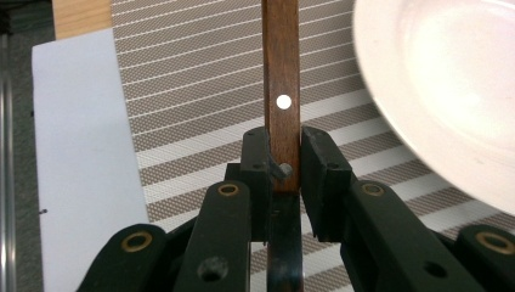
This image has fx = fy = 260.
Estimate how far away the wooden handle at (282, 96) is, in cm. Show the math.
Actual size ≈ 1.2 cm
Edges: (264, 96), (298, 96)
Size in pixels = 298 - 264 = 34 px
Depth = focal length * actual size / size in pixels = 260 * 1.2 / 34 = 9.2 cm
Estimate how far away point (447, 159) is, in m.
0.138
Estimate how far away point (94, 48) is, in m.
0.193
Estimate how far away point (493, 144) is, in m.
0.163
